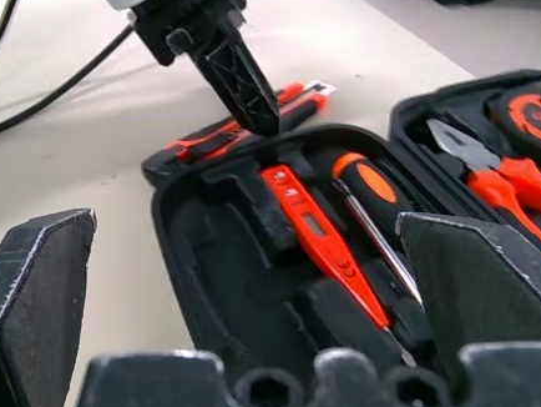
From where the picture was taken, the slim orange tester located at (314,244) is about 24 cm away.
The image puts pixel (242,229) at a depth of 26 cm.
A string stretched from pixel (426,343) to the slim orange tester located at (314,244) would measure 7 cm.
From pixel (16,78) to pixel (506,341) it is 38 cm.
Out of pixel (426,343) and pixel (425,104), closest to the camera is pixel (426,343).
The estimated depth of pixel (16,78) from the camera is 36 cm.
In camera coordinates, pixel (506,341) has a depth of 7 cm.
